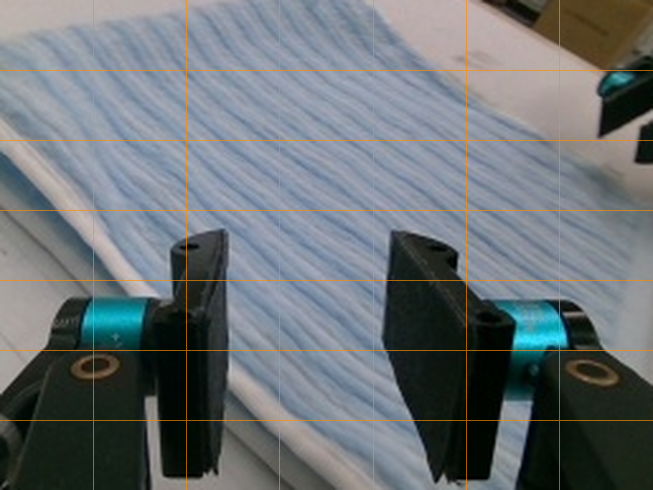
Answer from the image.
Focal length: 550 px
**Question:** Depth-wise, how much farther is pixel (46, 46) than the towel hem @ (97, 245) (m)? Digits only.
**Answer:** 0.053

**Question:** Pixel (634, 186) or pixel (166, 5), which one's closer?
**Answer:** pixel (166, 5)

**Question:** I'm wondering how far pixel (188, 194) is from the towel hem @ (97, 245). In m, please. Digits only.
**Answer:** 0.047

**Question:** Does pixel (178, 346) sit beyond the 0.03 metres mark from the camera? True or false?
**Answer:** True

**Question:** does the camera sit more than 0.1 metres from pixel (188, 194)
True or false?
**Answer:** True

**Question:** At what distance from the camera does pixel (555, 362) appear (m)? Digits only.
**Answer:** 0.075

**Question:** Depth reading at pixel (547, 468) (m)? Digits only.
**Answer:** 0.075

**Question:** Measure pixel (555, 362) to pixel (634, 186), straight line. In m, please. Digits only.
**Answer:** 0.337

